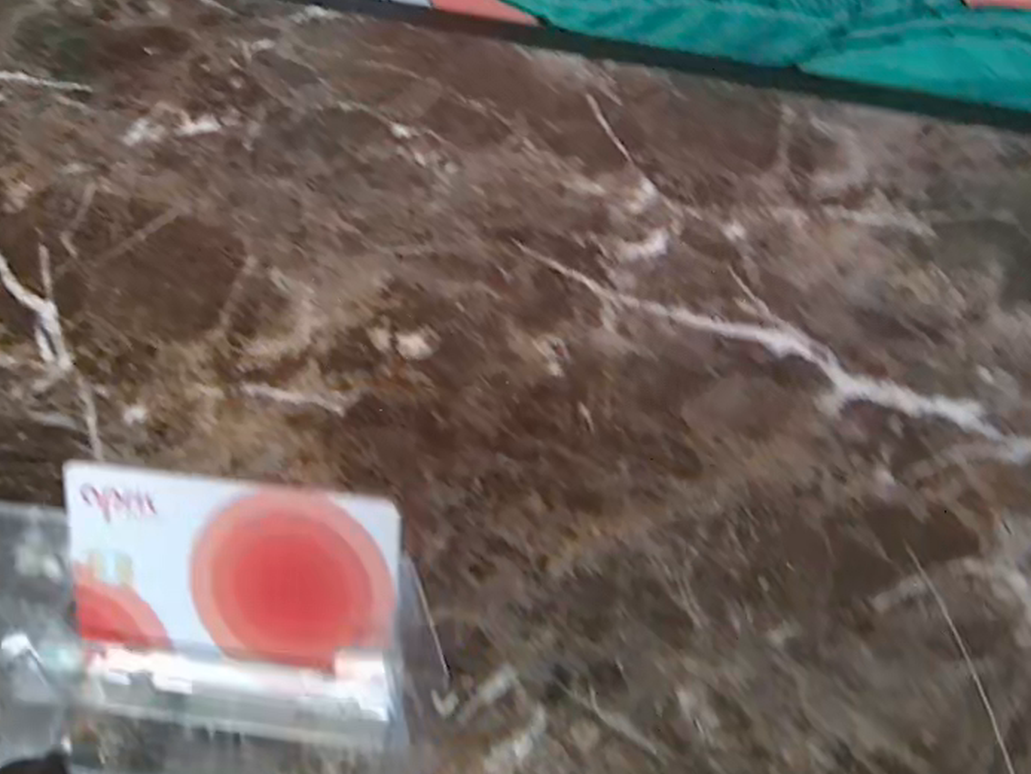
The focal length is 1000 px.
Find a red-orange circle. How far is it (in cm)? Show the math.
Location: (290, 584)
Edge pixels: (191, 568), (391, 586)
Span in pixels = √((391 - 191)² + (586 - 568)²) = 201 px
Real span ≈ 5.1 cm
Depth = focal length · real span / span in pixels = 1000 · 5.1 / 201 = 25.4 cm
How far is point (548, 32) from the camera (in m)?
0.521
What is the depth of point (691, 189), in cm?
44.7
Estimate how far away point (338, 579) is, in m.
0.249
